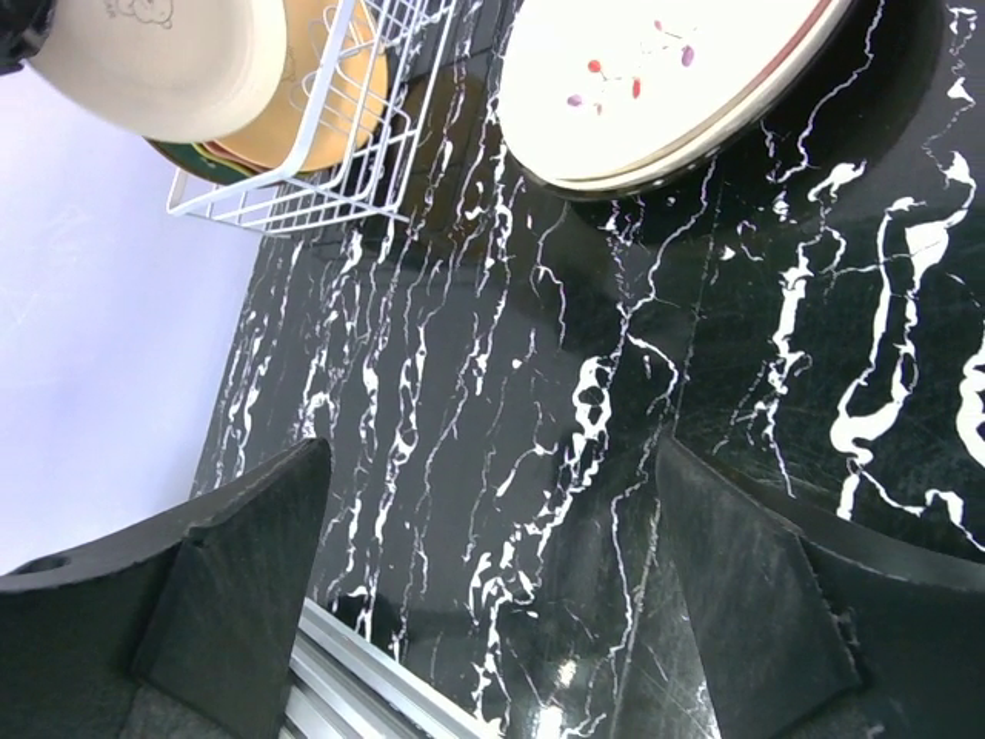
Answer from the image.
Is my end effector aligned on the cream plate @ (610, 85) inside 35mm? No.
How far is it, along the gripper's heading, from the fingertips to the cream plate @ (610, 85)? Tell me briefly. 226mm from the fingertips.
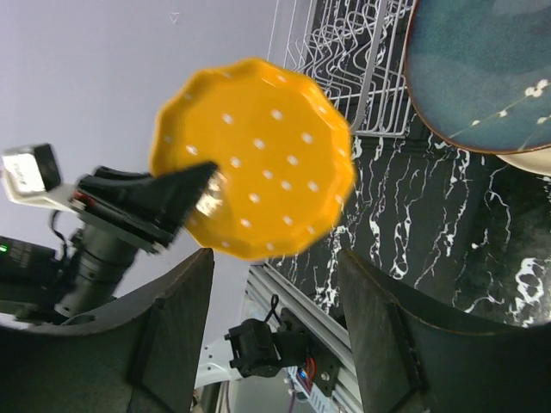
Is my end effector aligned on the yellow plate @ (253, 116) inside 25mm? No.
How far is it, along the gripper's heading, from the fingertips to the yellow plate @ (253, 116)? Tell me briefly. 183mm from the fingertips.
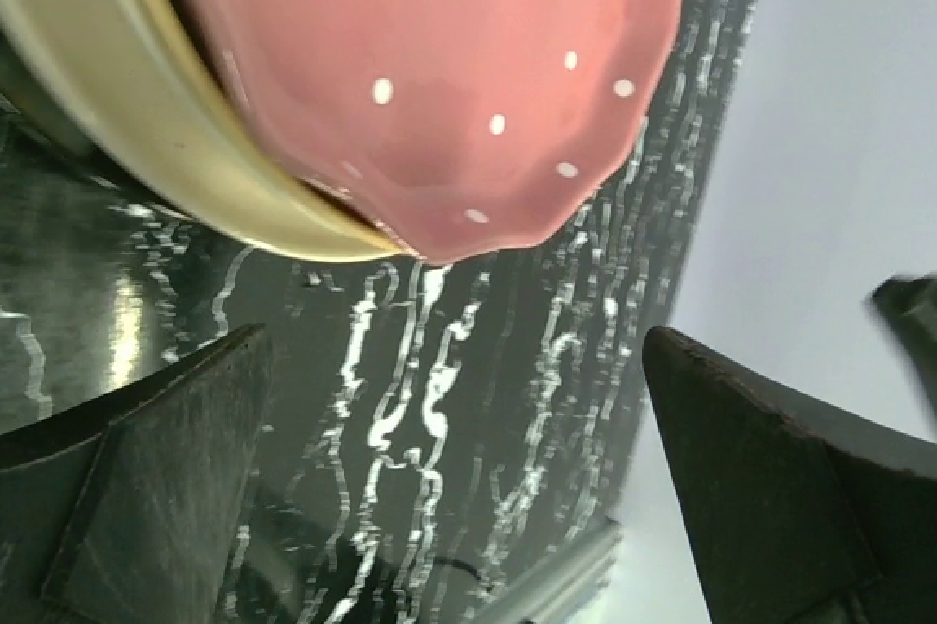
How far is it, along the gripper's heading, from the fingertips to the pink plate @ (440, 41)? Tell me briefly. 69mm from the fingertips.
